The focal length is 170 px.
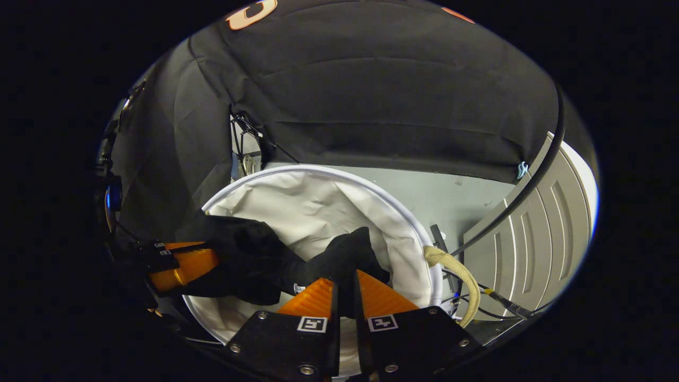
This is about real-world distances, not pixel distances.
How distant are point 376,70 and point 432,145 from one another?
1.605ft

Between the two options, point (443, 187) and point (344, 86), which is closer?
point (344, 86)

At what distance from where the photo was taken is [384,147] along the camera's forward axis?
32.57 inches

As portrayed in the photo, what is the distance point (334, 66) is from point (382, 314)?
0.74m

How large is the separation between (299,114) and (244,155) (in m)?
0.60

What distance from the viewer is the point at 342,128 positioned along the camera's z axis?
774mm

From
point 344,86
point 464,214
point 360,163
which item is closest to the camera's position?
point 344,86

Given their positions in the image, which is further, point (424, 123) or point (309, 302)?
point (424, 123)

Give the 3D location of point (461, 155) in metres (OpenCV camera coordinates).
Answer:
(0.649, -0.244, 0.721)

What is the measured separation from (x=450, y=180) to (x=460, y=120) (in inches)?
15.86

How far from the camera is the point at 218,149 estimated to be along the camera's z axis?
0.73 meters

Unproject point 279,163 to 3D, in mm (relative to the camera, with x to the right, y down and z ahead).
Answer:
(-425, -253, 1111)

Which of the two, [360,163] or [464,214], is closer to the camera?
[464,214]

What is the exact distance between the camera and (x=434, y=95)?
48.6 centimetres

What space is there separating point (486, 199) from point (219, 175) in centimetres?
155.0

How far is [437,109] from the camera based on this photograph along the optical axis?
0.54 m

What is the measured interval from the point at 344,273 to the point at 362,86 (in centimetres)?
69.9

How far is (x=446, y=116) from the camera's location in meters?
0.56

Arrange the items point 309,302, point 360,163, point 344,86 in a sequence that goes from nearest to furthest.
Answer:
point 309,302 → point 344,86 → point 360,163

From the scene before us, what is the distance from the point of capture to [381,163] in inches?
35.95

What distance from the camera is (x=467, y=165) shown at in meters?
0.76

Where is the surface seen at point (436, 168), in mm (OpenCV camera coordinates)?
(532, -169, 830)

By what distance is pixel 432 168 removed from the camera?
2.761 ft
